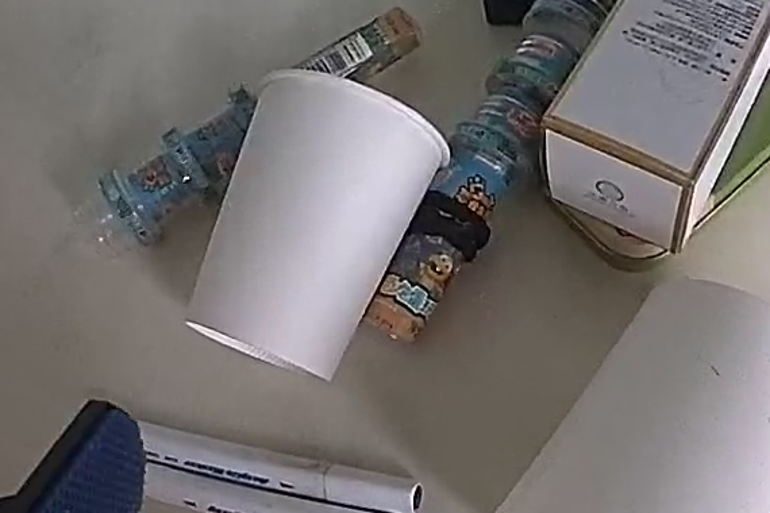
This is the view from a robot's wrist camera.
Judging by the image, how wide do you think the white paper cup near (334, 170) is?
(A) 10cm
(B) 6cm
(B)
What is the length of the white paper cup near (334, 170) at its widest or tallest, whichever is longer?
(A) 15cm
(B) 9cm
(B)
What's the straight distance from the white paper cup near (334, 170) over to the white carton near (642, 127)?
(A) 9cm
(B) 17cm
(A)
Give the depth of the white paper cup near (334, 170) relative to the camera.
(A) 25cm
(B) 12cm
(A)
